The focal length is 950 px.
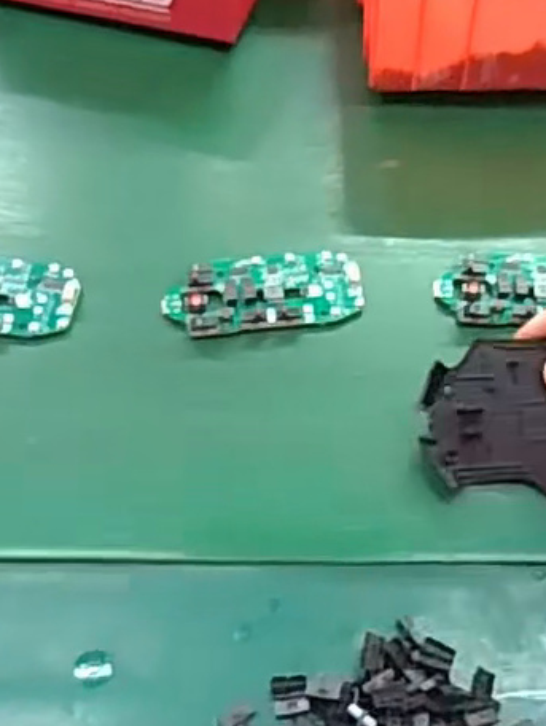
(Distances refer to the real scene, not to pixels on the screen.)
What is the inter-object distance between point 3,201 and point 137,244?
0.272 feet

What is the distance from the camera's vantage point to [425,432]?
43.1 cm

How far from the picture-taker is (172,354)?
0.488 m

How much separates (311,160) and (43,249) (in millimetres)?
155

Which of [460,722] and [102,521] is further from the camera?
[102,521]

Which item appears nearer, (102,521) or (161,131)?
(102,521)

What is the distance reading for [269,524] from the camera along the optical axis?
0.486 meters

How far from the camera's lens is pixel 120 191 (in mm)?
531

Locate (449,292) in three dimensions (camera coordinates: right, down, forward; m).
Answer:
(0.091, -0.037, 0.486)

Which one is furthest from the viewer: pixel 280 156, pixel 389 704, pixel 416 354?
pixel 280 156

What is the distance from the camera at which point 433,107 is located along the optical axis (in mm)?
569

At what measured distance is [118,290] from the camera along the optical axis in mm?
493

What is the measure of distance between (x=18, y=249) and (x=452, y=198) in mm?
236

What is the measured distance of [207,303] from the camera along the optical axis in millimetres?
476

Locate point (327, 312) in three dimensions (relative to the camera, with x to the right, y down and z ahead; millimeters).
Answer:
(28, -25, 483)

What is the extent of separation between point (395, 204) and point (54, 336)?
197mm

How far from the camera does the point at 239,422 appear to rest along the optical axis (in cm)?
48.9

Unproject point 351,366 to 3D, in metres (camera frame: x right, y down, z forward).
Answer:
(0.039, 0.002, 0.477)

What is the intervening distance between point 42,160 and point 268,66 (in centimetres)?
14.6

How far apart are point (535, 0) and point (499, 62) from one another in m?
0.040

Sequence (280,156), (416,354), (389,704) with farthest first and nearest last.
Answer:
(280,156) > (416,354) > (389,704)

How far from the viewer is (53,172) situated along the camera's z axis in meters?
0.542

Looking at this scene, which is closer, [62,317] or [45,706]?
[45,706]
